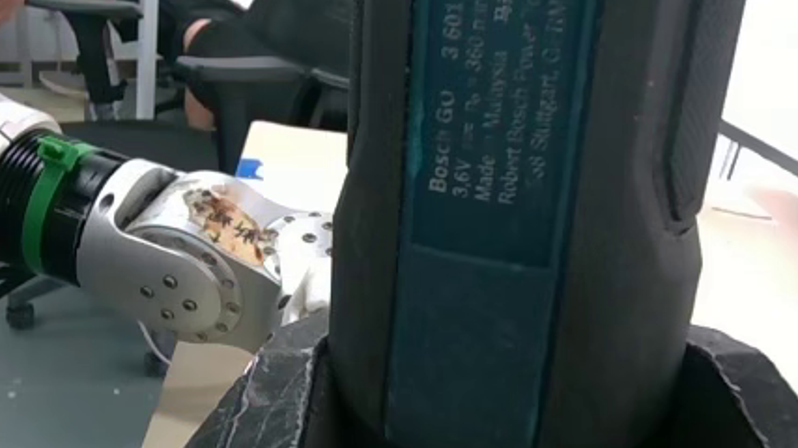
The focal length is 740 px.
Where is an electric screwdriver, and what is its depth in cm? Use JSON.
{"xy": [548, 23], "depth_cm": 5.8}
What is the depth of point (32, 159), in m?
0.267
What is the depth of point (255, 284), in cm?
25.8
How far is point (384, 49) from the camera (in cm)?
6.3
